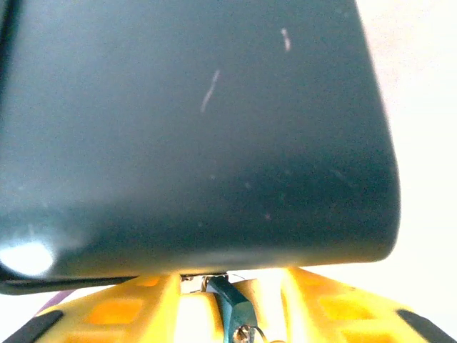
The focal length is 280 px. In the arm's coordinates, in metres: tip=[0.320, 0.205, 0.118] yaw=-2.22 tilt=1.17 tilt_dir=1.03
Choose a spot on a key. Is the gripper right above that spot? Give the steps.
Key: pixel (231, 309)
Spot straight below the gripper: (439, 202)
Gap right in the image ≈ 0.003 m
Gap up in the image ≈ -0.010 m
Image right, in the arm's axes = (cos(yaw), sin(yaw)) = (cos(-2.22), sin(-2.22)) = (-0.605, -0.797)
Image up, in the arm's axes = (-sin(yaw), cos(yaw)) = (0.797, -0.605)
Move = gap right × image right + gap up × image up = 0.003 × (-0.605, -0.797) + (-0.010) × (0.797, -0.605) = (-0.010, 0.004) m
Goal = tip + move = (0.320, 0.205) + (-0.010, 0.004) = (0.310, 0.209) m
Length of the move = √((-0.010)² + 0.004²) = 0.011 m
Lined up (within 0.02 m)? 0.011 < 0.02, so yes
